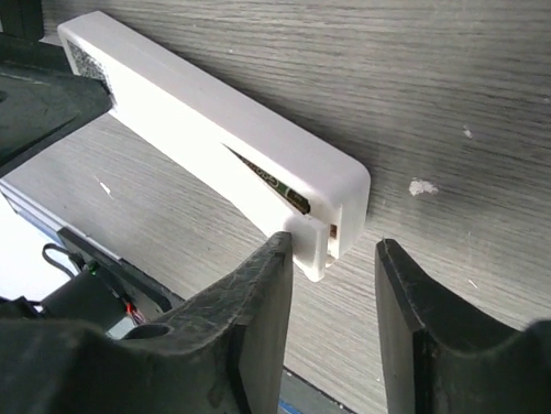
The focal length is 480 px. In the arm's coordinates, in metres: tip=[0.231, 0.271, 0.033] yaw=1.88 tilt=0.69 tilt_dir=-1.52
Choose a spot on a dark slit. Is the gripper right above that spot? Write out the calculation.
Dark slit: at (271, 182)
Where the gripper would land: (335, 242)
Error right in the image ≈ -0.026 m
Error up in the image ≈ 0.011 m
Image right, in the arm's axes = (cos(yaw), sin(yaw)) = (cos(1.88), sin(1.88)) = (-0.304, 0.953)
Image up, in the arm's axes = (-sin(yaw), cos(yaw)) = (-0.953, -0.304)
Move = error right * image right + error up * image up = -0.026 * (-0.304, 0.953) + 0.011 * (-0.953, -0.304) = (-0.003, -0.028) m
New position = tip + move = (0.231, 0.271) + (-0.003, -0.028) = (0.228, 0.243) m
Distance to move = sqrt((-0.003)^2 + (-0.028)^2) = 0.028 m
Lined up (within 0.02 m)? 0.028 >= 0.02, so no
